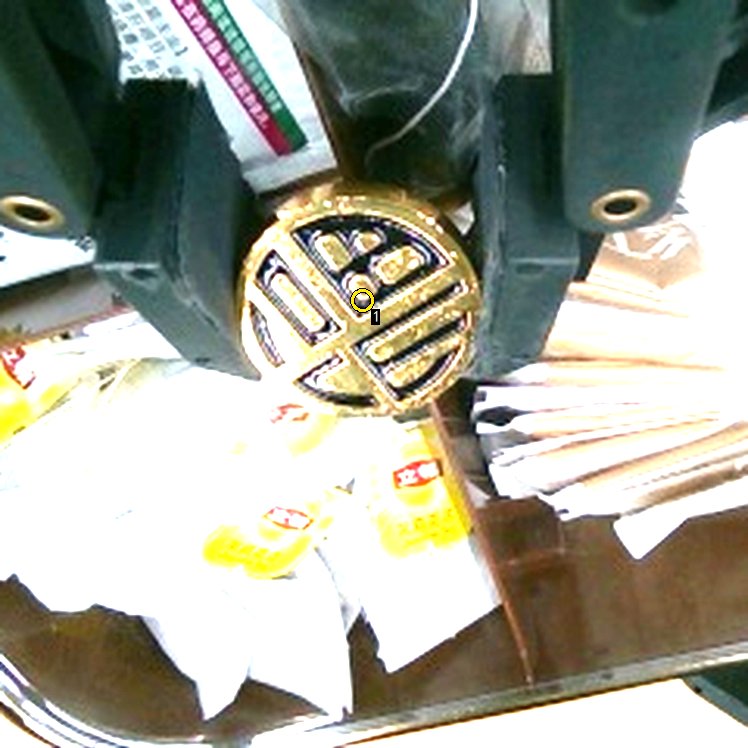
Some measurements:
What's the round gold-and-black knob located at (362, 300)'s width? About 2.9 centimeters
